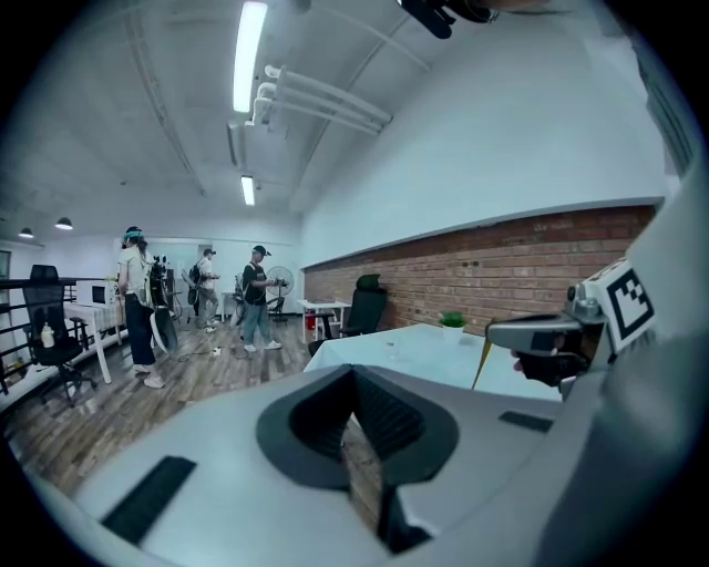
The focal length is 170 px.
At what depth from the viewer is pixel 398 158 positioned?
4.151 feet

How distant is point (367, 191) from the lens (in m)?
1.702

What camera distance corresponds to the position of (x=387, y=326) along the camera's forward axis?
5.175ft

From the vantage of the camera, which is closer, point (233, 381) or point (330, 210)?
point (233, 381)

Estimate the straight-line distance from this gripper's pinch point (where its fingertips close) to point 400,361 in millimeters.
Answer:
592

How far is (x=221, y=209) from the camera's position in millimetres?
3485

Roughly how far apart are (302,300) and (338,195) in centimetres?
168.0

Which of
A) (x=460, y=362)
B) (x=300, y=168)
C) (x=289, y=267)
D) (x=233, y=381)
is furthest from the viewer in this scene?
(x=289, y=267)

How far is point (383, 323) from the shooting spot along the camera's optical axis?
1622 millimetres

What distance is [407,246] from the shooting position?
1.385m

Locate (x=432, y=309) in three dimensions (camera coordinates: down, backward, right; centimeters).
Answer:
(18.8, -115.1, 58.4)

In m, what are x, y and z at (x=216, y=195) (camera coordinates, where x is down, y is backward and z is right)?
(-2.278, -3.285, -3.494)

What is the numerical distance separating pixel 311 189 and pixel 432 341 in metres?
3.736

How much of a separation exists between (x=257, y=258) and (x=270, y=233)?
240.7 cm

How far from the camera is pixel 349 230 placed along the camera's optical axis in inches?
79.79

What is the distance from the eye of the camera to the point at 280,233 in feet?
14.185

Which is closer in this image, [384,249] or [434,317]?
[434,317]

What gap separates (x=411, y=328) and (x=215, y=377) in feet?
6.497

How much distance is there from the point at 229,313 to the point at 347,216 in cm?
371.9

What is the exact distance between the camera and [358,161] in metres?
1.876

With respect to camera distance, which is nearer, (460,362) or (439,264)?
(460,362)

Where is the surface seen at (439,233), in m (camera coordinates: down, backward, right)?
(-0.346, -1.035, 0.585)

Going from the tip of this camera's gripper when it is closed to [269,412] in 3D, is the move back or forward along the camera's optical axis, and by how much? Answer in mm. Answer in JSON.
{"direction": "back", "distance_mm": 60}

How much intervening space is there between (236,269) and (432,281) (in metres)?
4.466

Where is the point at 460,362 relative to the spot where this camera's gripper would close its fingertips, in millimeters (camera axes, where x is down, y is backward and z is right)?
(258, -449, 416)

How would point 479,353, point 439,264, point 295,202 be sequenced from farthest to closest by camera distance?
point 295,202, point 439,264, point 479,353

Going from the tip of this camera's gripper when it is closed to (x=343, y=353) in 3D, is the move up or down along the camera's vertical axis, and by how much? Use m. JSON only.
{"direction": "down", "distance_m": 0.250}
